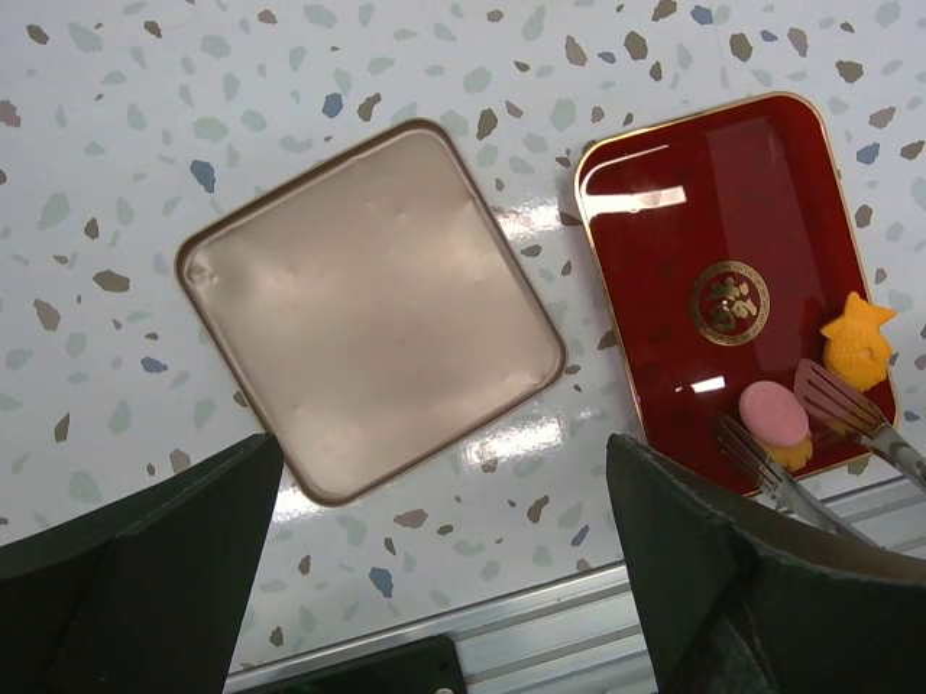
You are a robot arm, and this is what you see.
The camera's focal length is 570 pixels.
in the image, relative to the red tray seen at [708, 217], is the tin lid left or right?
left
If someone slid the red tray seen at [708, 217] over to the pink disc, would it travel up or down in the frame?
down
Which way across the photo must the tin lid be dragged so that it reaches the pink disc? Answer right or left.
right
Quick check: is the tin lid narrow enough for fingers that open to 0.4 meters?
yes
